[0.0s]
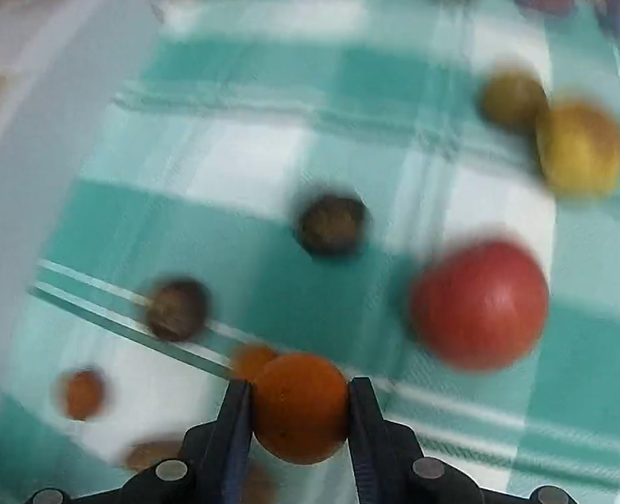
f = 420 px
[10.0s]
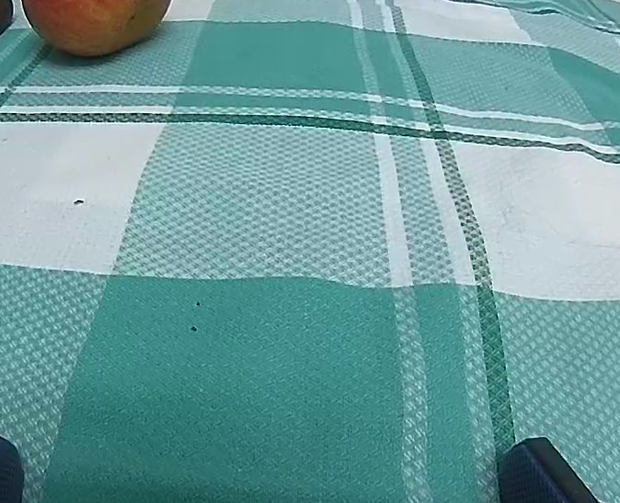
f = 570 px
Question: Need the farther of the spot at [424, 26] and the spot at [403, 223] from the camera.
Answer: the spot at [424, 26]

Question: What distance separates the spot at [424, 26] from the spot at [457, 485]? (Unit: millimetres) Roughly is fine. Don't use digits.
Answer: two hundred forty-seven millimetres

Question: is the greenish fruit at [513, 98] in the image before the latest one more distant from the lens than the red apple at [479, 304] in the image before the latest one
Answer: yep

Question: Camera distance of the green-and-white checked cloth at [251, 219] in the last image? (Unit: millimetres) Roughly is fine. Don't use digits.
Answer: one hundred sixty-one millimetres

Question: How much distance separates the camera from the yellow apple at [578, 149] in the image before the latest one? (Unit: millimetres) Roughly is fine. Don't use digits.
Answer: one hundred ninety-four millimetres

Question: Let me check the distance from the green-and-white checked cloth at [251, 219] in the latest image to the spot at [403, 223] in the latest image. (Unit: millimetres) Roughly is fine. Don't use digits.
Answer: forty-four millimetres

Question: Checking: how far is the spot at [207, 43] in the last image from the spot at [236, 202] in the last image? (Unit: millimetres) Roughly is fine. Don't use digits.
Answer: one hundred twenty-one millimetres

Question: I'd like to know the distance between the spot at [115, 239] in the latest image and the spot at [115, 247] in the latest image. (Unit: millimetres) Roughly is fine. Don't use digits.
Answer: three millimetres

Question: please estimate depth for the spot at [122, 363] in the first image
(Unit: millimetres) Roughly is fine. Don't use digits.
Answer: two hundred twenty-seven millimetres

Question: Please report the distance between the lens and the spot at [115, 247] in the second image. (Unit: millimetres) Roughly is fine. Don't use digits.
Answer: one hundred fifty millimetres

